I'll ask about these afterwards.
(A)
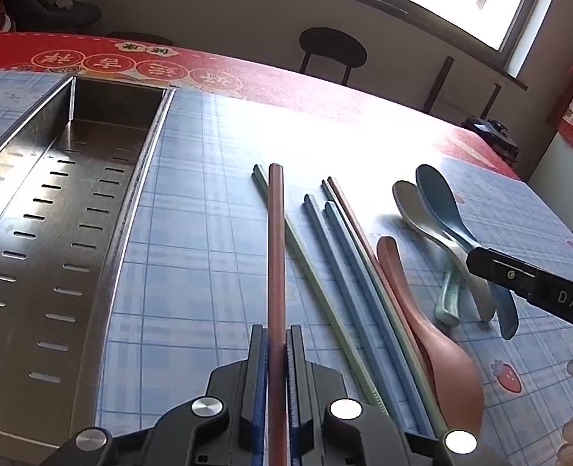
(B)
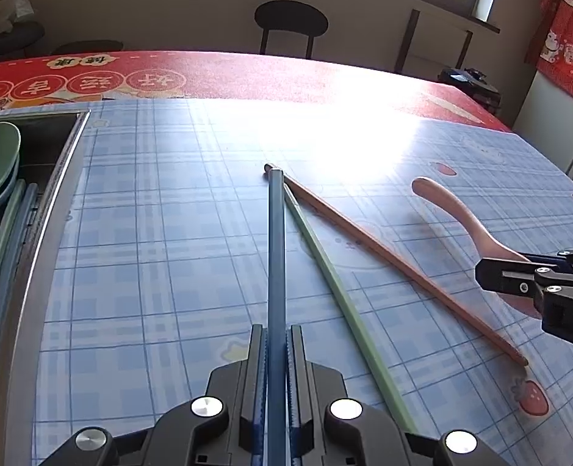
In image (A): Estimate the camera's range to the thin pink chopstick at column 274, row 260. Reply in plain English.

The depth is 136 millimetres.

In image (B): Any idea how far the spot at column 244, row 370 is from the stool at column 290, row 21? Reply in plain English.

Best guess: 1236 millimetres.

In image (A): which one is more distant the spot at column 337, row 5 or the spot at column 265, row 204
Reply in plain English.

The more distant is the spot at column 337, row 5.

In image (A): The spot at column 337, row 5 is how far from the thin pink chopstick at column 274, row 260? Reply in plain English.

Roughly 1323 millimetres in a straight line.

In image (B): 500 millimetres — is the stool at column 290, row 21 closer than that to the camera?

no

